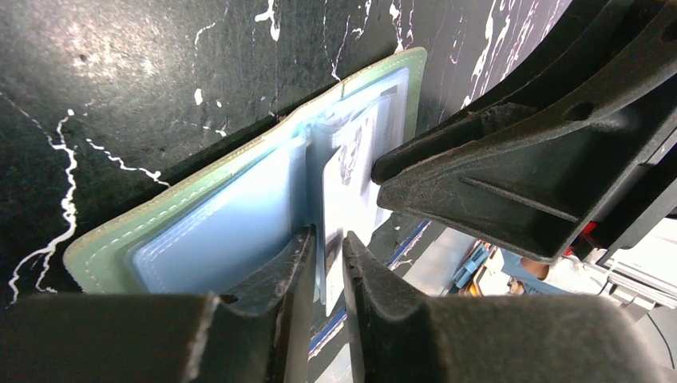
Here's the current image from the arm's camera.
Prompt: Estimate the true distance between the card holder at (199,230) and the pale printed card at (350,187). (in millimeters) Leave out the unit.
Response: 71

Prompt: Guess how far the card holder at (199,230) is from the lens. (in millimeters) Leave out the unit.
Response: 99

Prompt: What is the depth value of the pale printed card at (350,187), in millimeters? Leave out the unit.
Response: 151

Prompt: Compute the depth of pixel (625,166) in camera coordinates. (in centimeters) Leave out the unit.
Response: 12.0

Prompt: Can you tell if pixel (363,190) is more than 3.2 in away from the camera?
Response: Yes

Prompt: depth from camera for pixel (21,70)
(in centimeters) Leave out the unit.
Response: 5.8

